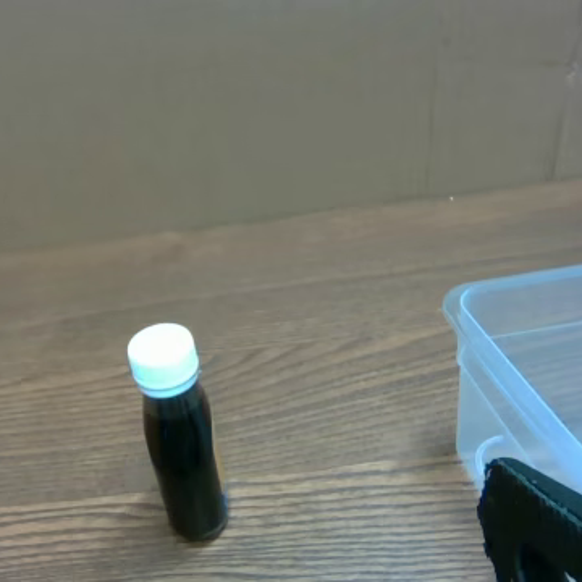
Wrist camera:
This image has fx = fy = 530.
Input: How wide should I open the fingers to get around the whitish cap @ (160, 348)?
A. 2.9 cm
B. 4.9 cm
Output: A.
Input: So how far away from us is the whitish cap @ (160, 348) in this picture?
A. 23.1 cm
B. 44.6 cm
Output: A.
